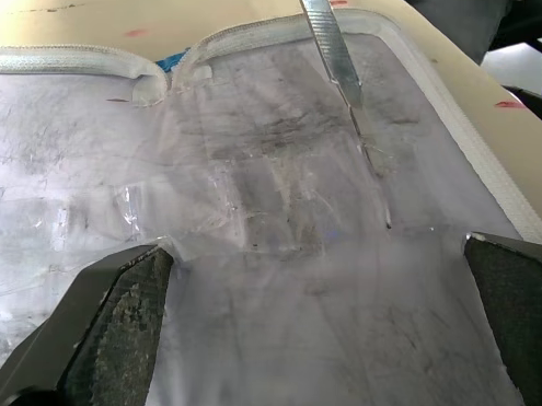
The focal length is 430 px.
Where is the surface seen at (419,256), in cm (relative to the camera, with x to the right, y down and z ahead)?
(3.6, 1.3, 10.1)

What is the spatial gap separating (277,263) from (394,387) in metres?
0.037

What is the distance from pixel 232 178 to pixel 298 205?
0.019 meters

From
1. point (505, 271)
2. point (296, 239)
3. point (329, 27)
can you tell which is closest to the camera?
point (505, 271)

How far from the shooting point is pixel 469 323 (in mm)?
91

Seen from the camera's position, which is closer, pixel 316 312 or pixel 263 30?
pixel 316 312

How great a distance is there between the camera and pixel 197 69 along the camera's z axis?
143 mm

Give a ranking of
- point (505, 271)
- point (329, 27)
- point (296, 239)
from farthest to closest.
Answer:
point (329, 27) → point (296, 239) → point (505, 271)

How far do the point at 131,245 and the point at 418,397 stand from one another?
0.238ft

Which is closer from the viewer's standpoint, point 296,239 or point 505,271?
point 505,271

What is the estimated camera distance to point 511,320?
0.252ft

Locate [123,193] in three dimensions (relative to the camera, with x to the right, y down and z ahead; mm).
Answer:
(-40, -3, 115)

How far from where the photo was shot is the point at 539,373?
70 mm

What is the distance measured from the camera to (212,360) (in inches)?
3.56

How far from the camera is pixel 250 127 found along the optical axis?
126 millimetres

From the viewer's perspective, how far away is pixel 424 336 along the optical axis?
0.299ft

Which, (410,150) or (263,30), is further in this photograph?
(263,30)

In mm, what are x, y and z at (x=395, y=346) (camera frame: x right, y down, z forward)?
(27, 31, 90)

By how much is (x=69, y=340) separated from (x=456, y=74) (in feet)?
0.508

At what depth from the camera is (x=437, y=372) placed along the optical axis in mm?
86

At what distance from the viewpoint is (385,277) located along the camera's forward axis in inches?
3.92

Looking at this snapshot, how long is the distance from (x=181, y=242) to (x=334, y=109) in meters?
0.059

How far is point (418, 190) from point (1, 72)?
0.469ft
